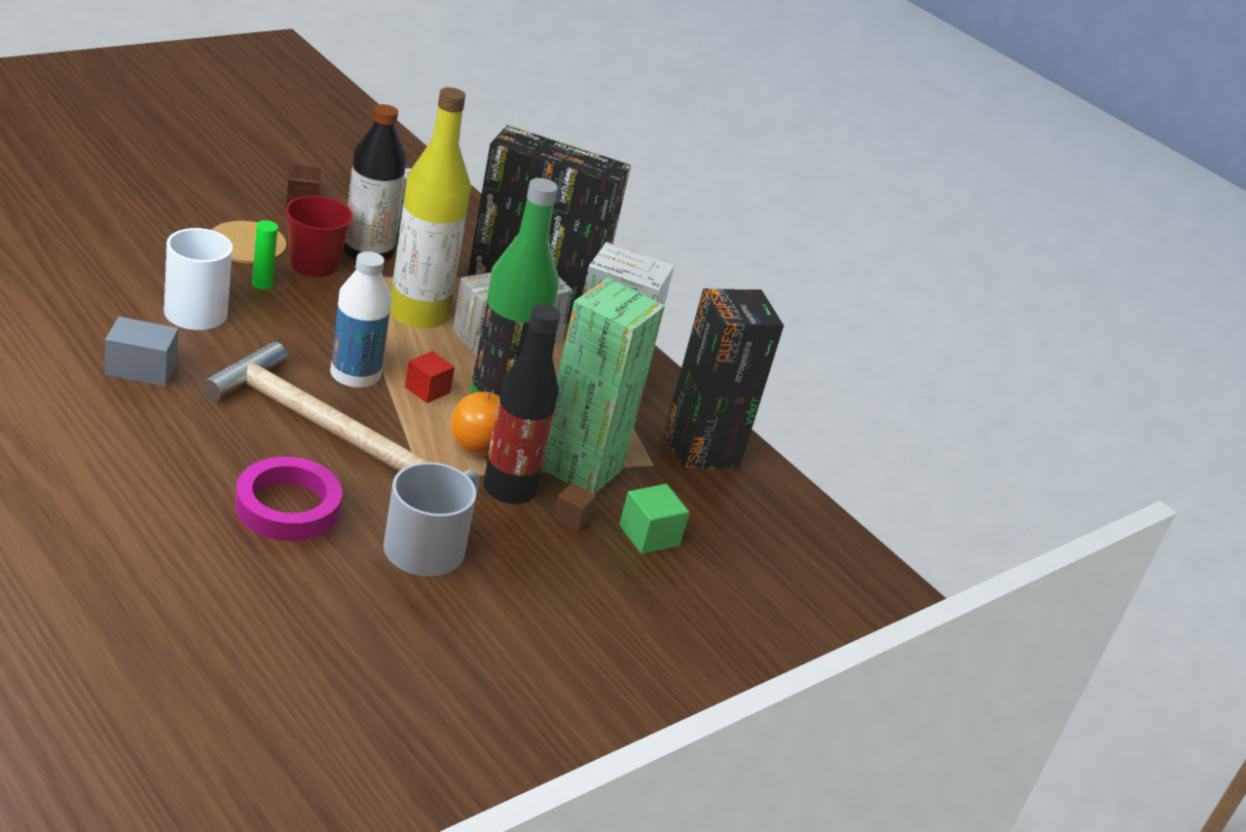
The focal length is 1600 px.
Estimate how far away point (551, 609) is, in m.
1.623
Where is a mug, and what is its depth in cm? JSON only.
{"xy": [425, 532], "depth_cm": 159.1}
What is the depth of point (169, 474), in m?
1.670
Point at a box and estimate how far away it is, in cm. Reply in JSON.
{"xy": [601, 384], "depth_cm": 170.6}
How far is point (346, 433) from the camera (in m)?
1.757
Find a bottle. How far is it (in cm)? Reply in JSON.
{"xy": [432, 223], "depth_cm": 189.7}
